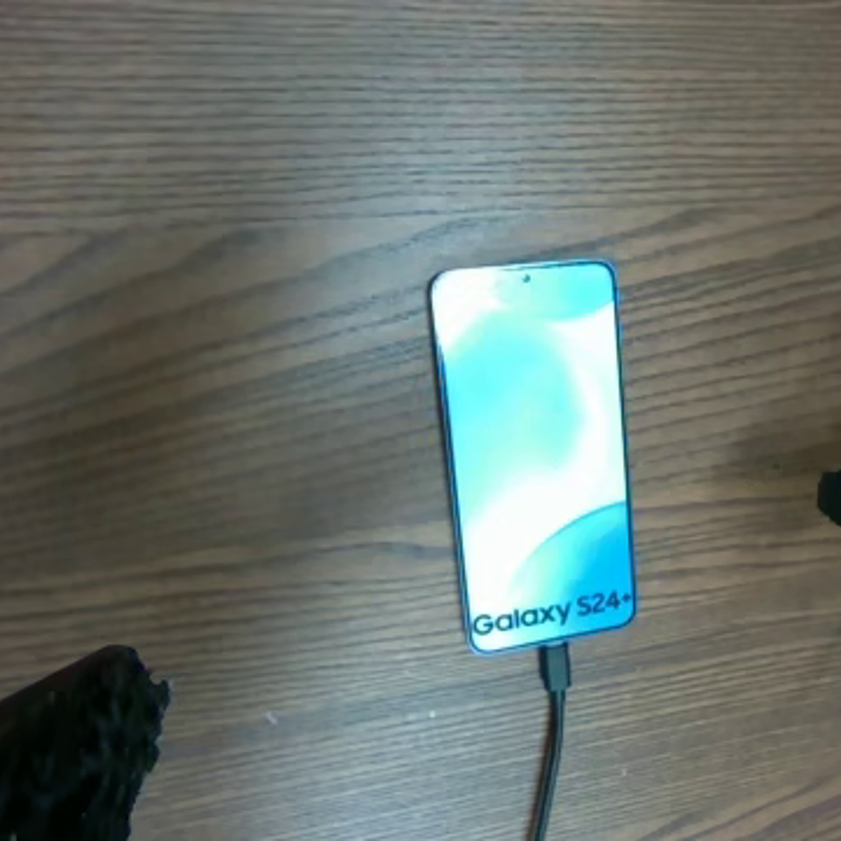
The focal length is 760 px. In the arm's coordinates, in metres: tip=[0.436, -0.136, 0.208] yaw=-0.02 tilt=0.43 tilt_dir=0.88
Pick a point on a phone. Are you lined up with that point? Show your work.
Phone: pixel (524, 316)
Where the gripper would land: (370, 442)
Gap right in the image ≈ 0.060 m
Gap up in the image ≈ 0.050 m
Image right, in the arm's axes = (cos(yaw), sin(yaw)) = (cos(-0.02), sin(-0.02)) = (1.000, -0.020)
Image up, in the arm's axes = (-sin(yaw), cos(yaw)) = (0.020, 1.000)
Move = gap right · image right + gap up · image up = 0.060 · (1.000, -0.020) + 0.050 · (0.020, 1.000) = (0.061, 0.049) m
Target = tip + move = (0.436, -0.136) + (0.061, 0.049) = (0.497, -0.087) m
Distance to move = √(0.061² + 0.049²) = 0.078 m
Lined up (within 0.02 m)? 0.078 ≥ 0.02, so no
